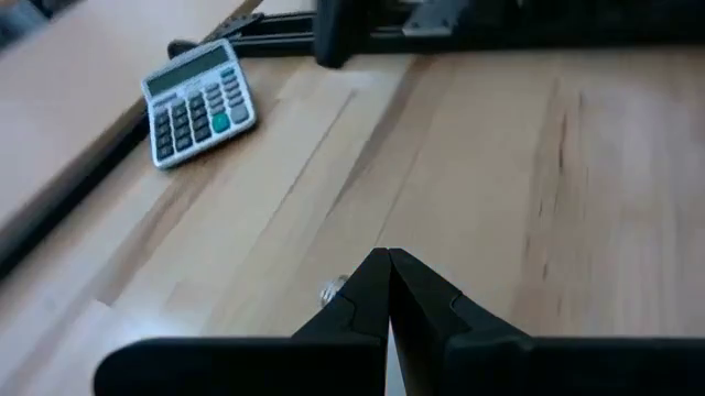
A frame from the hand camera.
Is the distance from the camera to the spot at pixel (163, 21) greater than the distance to the spot at pixel (218, 366)? -> Yes.
What depth does the camera see the spot at pixel (440, 350) at? Reply in plain English. -> The depth of the spot at pixel (440, 350) is 6.0 centimetres.
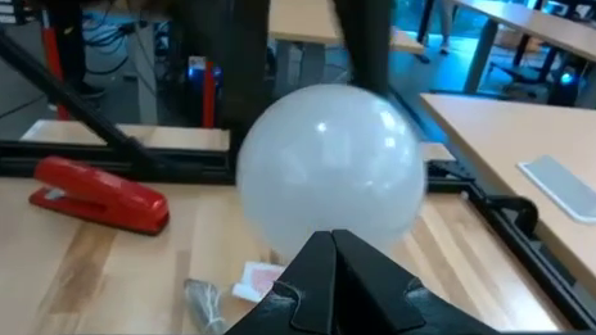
Is the distance from the camera to the spot at pixel (424, 326) greater than the distance to the spot at pixel (393, 152)? -> No.
What depth does the camera see the spot at pixel (192, 170) at? Reply in plain English. -> The depth of the spot at pixel (192, 170) is 61.2 centimetres.
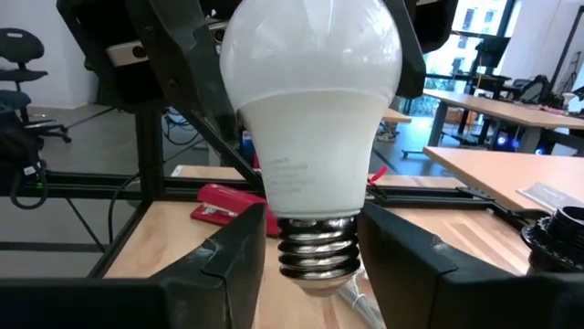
Is the distance from the camera to the spot at pixel (189, 219) greater than the distance to the spot at pixel (556, 148)? -> No.
What depth does the camera see the spot at pixel (185, 216) at? Reply in plain English. -> The depth of the spot at pixel (185, 216) is 53.1 centimetres.
